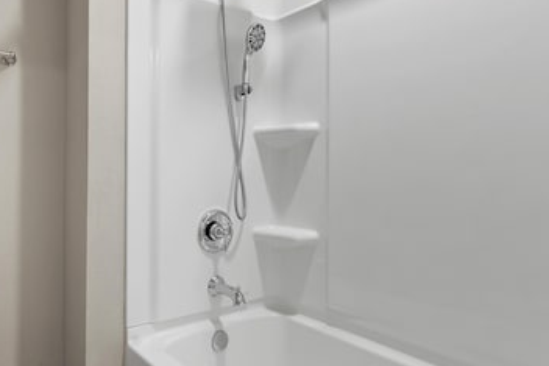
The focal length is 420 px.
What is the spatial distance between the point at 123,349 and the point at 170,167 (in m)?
0.70

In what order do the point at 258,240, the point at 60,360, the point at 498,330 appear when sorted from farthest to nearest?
the point at 258,240, the point at 60,360, the point at 498,330

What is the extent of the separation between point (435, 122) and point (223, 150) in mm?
822

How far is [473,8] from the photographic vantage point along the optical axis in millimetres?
1340

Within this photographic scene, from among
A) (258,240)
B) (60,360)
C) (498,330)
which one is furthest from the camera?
(258,240)

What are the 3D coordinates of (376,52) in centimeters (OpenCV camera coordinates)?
(36, -48, 158)

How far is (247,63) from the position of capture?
1.85 meters

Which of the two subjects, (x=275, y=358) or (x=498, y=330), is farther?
(x=275, y=358)

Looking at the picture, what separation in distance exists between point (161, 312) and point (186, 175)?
1.79 feet

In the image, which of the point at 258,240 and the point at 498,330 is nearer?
the point at 498,330

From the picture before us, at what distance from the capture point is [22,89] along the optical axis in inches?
58.2

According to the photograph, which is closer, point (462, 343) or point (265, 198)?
point (462, 343)

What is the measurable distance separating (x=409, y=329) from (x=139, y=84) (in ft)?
4.24

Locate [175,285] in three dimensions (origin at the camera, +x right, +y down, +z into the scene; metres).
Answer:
(-0.40, 0.41, 1.61)

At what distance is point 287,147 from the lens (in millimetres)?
1898

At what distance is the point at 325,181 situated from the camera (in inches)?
68.5

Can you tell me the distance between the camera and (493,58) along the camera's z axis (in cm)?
130

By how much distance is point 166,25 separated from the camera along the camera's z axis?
5.27ft

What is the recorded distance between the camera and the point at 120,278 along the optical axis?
147 centimetres

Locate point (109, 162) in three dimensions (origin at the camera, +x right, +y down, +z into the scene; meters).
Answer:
(-0.60, -0.07, 1.45)

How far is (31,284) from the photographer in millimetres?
1493

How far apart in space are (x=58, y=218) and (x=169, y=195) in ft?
1.48

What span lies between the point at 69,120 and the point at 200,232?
68cm
